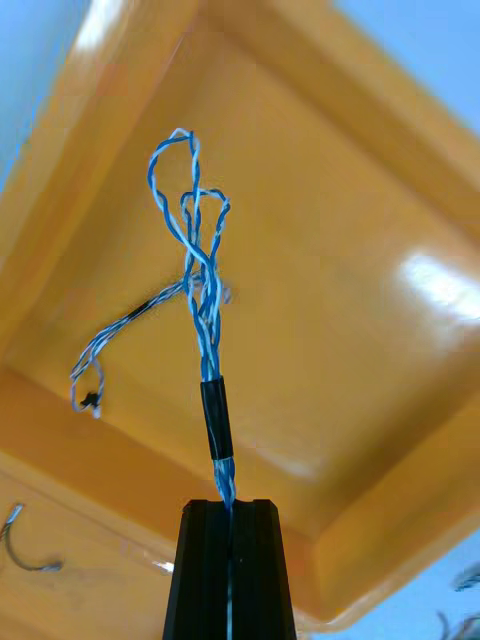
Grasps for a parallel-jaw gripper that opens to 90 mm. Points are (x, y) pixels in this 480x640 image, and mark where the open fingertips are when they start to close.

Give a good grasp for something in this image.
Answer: [[175, 328], [211, 223]]

